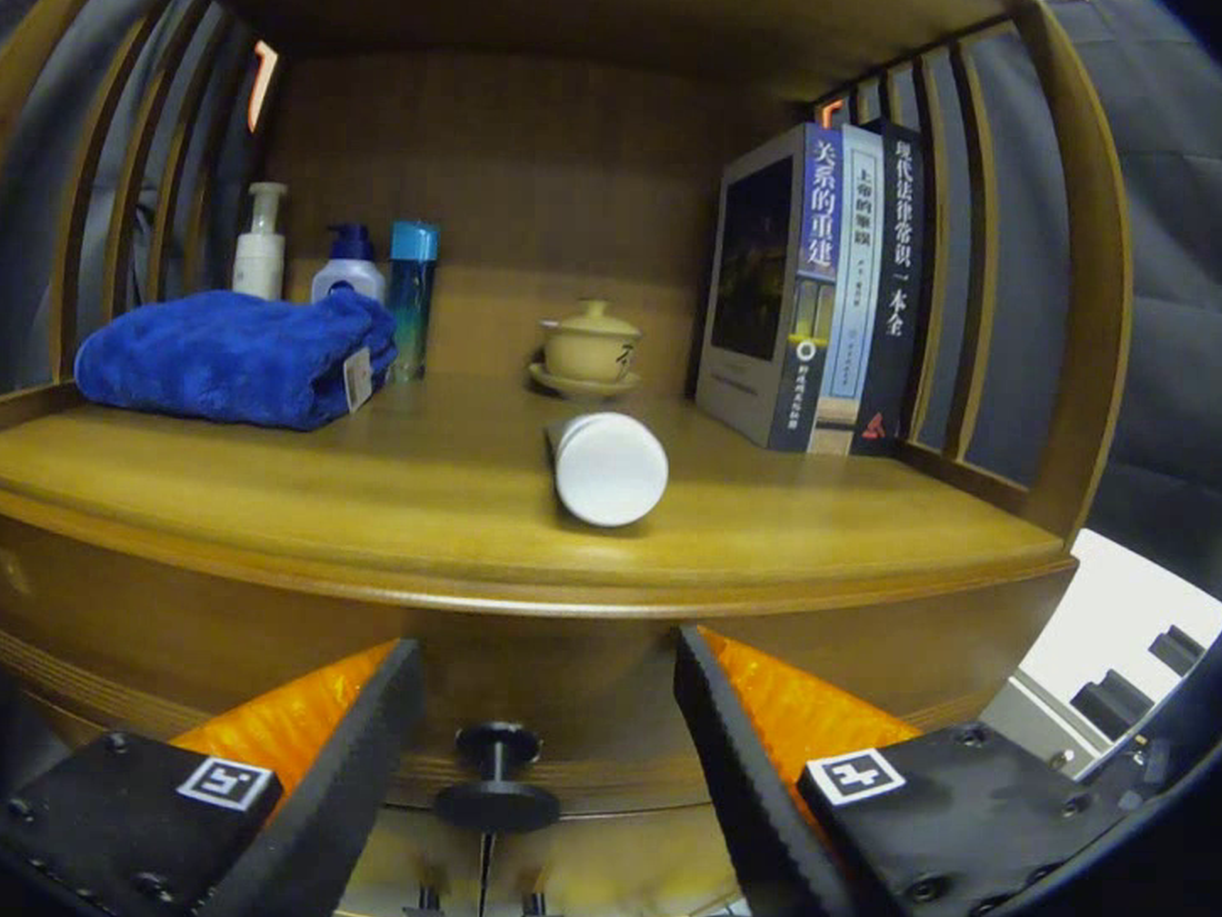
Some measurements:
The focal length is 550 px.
**Test: the white cylinder at pixel (606, 455) width greater than 2cm? (Y/N)**
Y

**Looking at this photo, is the blue towel or the saucer farther from where the picture was taken?**
The saucer

